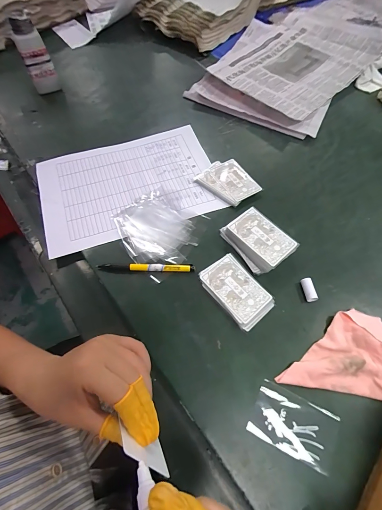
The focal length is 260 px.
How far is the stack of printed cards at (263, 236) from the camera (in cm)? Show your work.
Edges: (239, 215), (280, 263)
Actual span across the line of sight ≈ 9.1 cm
Apparent span = √((280 - 239)² + (263 - 215)²) = 63 px
Depth = focal length × actual span / apparent span = 260 × 9.1 / 63 = 37.6 cm
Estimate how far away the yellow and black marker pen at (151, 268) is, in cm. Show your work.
Edges: (97, 267), (194, 267)
Actual span across the line of sight ≈ 13.8 cm
Apparent span = 194 - 97 = 97 px
Depth = focal length × actual span / apparent span = 260 × 13.8 / 97 = 37.0 cm
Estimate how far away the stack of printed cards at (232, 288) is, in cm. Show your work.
Edges: (211, 265), (262, 318)
Actual span across the line of sight ≈ 9.9 cm
Apparent span = √((262 - 211)² + (318 - 265)²) = 74 px
Depth = focal length × actual span / apparent span = 260 × 9.9 / 74 = 34.8 cm
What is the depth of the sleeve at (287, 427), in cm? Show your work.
Edges: (255, 403), (334, 447)
Actual span across the line of sight ≈ 9.8 cm
Apparent span = √((334 - 255)² + (447 - 403)²) = 90 px
Depth = focal length × actual span / apparent span = 260 × 9.8 / 90 = 28.3 cm
